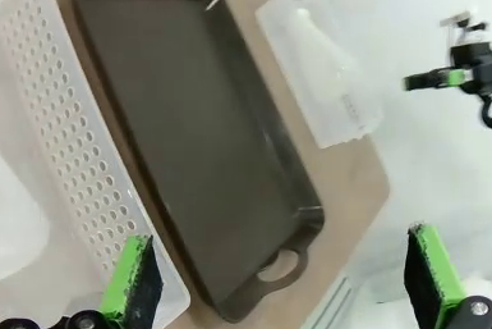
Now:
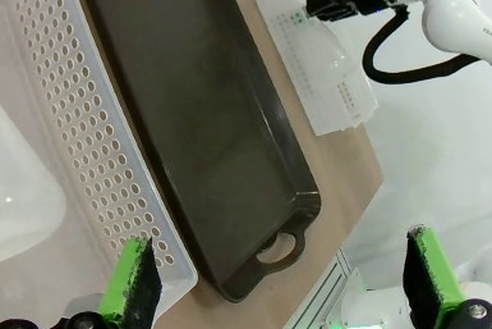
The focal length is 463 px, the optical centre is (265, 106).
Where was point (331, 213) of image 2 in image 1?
[336, 227]
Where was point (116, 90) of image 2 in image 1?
[108, 109]
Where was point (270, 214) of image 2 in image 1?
[271, 231]
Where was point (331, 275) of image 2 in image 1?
[340, 289]
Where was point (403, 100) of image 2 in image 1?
[410, 110]
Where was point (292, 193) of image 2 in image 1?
[294, 209]
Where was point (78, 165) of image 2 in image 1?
[67, 188]
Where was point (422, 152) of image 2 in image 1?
[432, 161]
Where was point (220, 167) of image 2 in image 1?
[218, 184]
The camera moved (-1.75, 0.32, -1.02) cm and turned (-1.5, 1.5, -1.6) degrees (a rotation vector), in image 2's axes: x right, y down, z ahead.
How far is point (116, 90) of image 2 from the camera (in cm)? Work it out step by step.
Match in image 1: (108, 109)
Lens distortion: too large to triangulate
Estimated depth: about 43.9 cm
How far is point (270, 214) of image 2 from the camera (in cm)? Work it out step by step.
Match in image 1: (271, 231)
Lens distortion: small
Without the rotation = (271, 231) rotated by (1.5, -1.5, 1.6) degrees = (256, 218)
Parallax in x = 256 - 270 = -14 px
Pixels from centre = 256 - 265 = -9 px
Depth = (focal length * move right - pixels from centre * move ahead) / parallax = (463 * (-1.75) - (-9) * (-1.02)) / (-14) = (-810.25 - 9.18) / (-14) = -819.43 / (-14) = 58.5 cm
